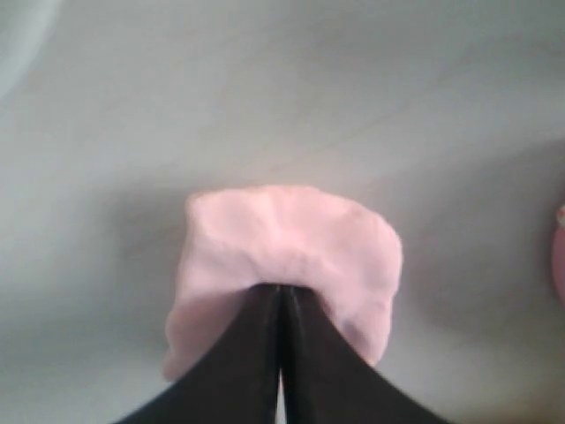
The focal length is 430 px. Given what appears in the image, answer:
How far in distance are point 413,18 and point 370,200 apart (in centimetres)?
4.7

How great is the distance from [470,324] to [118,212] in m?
0.111

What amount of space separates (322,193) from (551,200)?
0.062 meters

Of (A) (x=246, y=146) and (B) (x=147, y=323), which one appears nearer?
(A) (x=246, y=146)

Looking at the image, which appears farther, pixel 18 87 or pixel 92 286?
pixel 92 286

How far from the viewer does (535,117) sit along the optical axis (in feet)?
0.364

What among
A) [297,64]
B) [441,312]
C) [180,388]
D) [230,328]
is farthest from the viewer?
[441,312]

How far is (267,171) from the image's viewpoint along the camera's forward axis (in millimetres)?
120

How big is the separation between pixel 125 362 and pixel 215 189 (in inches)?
2.83

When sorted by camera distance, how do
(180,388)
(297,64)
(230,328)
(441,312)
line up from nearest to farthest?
(180,388) < (230,328) < (297,64) < (441,312)

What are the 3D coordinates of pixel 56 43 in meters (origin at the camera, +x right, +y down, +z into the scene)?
(-0.057, -0.038, 0.112)

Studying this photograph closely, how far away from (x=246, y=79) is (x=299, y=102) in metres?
0.015

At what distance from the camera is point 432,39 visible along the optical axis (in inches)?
4.16

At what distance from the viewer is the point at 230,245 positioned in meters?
0.110

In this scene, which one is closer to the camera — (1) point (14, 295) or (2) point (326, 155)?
(2) point (326, 155)

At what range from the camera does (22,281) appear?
0.139 meters

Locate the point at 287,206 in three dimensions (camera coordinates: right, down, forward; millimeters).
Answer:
(2, 4, 113)

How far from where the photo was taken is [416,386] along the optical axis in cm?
14.3

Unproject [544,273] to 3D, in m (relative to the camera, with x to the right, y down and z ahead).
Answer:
(0.076, 0.023, 0.126)

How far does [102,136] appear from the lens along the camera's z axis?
0.120 m

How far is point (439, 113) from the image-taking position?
0.367 feet

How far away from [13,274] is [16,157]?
0.130ft

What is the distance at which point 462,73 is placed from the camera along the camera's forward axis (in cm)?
10.8
